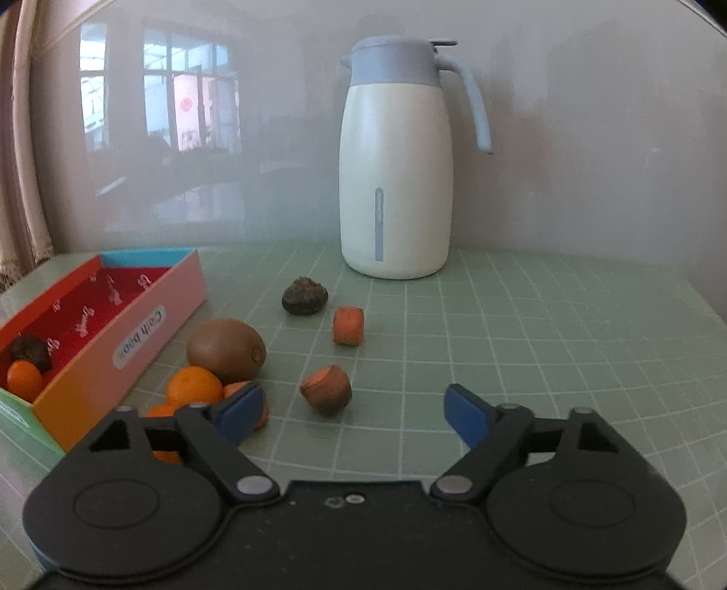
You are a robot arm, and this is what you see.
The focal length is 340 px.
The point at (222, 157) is 135 millimetres above the tabletop.
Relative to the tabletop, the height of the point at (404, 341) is 0 millimetres.
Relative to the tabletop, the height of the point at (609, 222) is 61 millimetres.
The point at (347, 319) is 26 millimetres above the tabletop.
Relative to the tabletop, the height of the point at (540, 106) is 215 millimetres.
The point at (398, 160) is 131 millimetres above the tabletop.
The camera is 170 millimetres above the tabletop.
